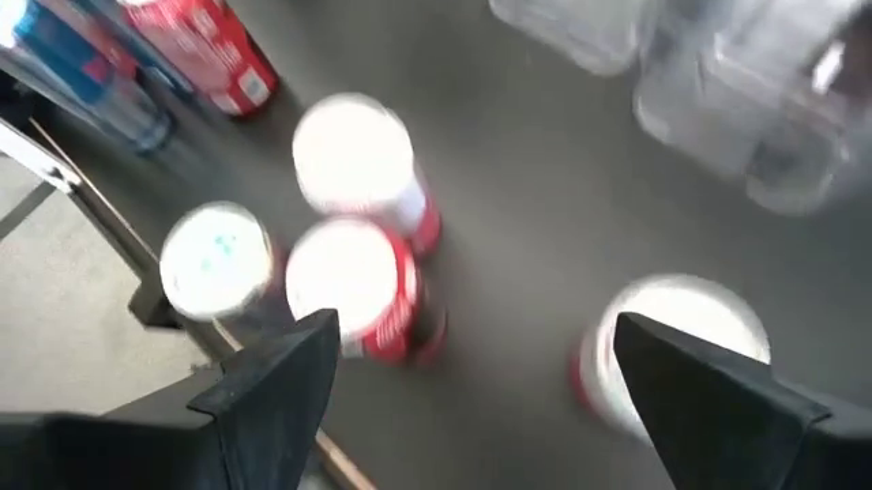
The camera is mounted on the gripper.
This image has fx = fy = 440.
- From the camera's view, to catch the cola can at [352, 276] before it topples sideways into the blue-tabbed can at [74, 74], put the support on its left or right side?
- left
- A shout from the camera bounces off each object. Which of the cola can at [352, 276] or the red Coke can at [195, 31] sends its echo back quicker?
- the cola can
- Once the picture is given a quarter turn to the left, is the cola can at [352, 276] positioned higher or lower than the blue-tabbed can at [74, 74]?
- higher
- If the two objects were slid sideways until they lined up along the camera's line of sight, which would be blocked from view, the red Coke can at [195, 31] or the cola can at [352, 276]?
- the red Coke can
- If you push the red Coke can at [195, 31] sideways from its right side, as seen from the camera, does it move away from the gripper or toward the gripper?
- away from the gripper
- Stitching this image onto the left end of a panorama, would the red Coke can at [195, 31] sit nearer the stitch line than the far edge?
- no
